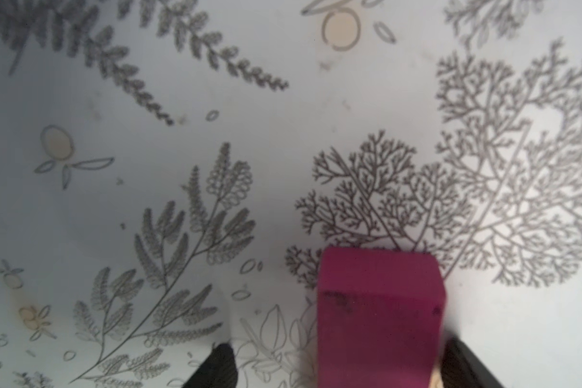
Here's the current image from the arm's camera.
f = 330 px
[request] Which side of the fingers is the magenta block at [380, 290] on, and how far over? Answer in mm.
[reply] right: 10
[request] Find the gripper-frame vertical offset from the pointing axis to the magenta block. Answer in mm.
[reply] up: 33
